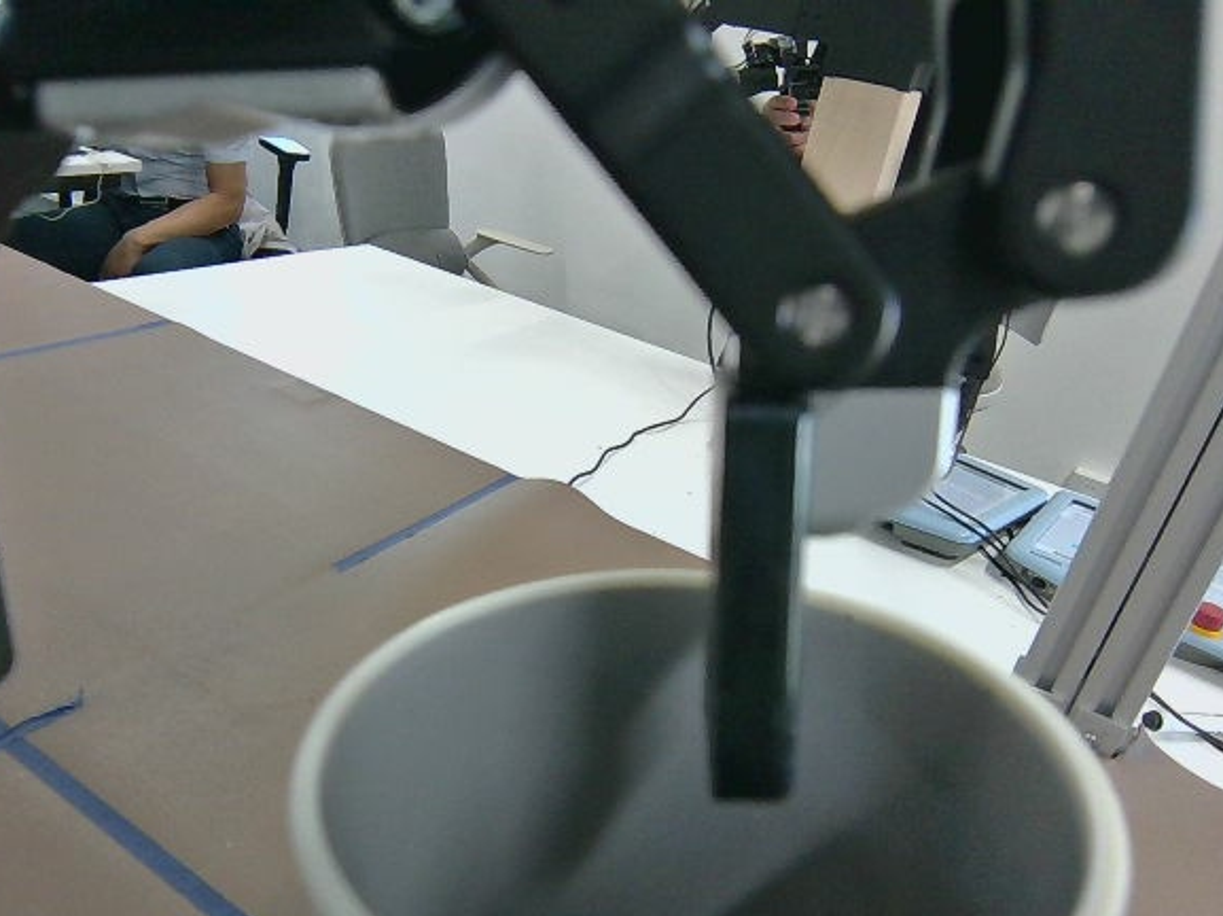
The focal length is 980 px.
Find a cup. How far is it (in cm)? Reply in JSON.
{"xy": [518, 847], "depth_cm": 14.5}
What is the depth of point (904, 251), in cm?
8.2
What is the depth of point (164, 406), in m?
0.78
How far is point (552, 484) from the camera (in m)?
0.76
